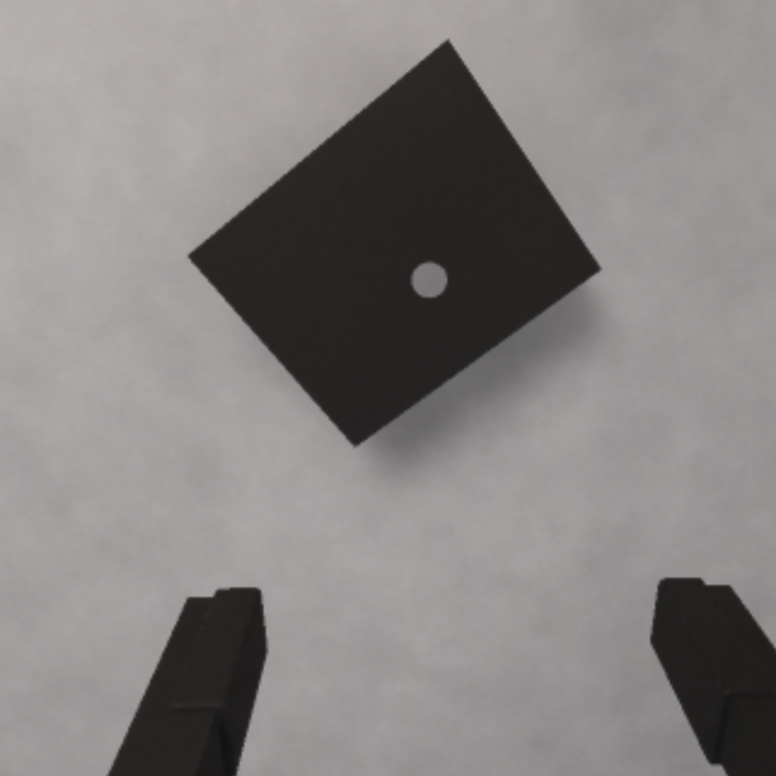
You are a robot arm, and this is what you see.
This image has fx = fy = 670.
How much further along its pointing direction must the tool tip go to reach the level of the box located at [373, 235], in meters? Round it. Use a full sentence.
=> The remaining forward travel before the fingers are even with the box located at [373, 235] is 0.28 meters.
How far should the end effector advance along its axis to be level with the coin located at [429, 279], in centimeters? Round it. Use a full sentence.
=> Depth-wise, along the approach, the coin located at [429, 279] lies in front of the fingers by 28 centimeters.
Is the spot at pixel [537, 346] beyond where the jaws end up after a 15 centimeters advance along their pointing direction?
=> Yes
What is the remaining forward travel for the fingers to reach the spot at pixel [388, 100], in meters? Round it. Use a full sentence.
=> To be level with the spot at pixel [388, 100], the gripper must still advance 0.28 meters.
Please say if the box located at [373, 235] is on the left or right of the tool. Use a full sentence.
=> With the gripper as reference, the box located at [373, 235] sits to the left.
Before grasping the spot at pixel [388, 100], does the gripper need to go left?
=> Yes
